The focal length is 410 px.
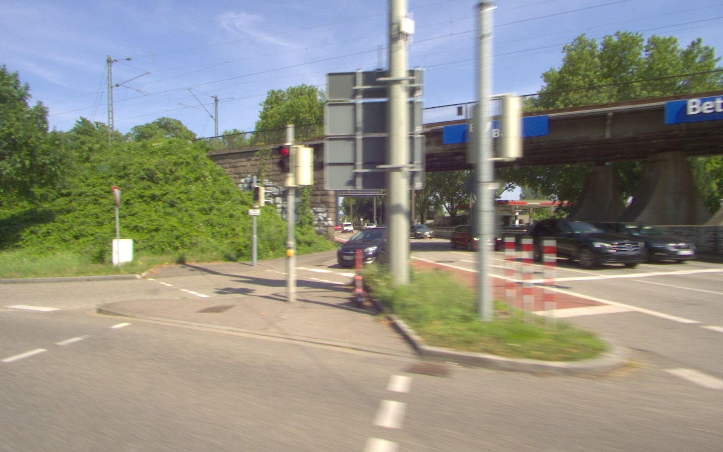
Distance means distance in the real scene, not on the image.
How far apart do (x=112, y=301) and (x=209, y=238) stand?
37.9 feet

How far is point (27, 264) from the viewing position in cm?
1471

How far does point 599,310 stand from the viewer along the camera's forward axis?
7148 millimetres

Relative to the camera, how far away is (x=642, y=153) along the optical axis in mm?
25502

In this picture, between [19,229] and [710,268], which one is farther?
[19,229]

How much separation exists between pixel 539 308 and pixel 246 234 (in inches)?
646

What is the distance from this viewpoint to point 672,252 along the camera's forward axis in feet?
46.8

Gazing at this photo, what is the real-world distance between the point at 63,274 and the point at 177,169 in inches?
519

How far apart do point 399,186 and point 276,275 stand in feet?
21.6

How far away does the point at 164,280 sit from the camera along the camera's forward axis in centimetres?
1260

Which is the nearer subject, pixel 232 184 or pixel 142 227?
pixel 142 227

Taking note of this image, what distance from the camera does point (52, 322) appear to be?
6573 mm

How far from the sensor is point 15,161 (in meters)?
17.1

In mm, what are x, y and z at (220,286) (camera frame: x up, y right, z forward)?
(-1556, -3765, 11063)

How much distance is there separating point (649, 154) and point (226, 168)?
25.1 metres

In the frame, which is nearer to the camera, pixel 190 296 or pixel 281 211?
pixel 190 296

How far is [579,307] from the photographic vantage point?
7.40 meters

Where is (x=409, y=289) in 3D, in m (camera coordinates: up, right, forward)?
(-1.20, 0.95, 8.15)

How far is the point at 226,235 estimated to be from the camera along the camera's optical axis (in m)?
20.2

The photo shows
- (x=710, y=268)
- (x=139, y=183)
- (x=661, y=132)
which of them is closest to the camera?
(x=710, y=268)

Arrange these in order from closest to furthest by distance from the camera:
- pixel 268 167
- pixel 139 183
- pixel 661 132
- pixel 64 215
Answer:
pixel 661 132
pixel 64 215
pixel 139 183
pixel 268 167

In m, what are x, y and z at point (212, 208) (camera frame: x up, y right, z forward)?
(0.91, -7.94, 22.13)

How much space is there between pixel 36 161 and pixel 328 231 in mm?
14695
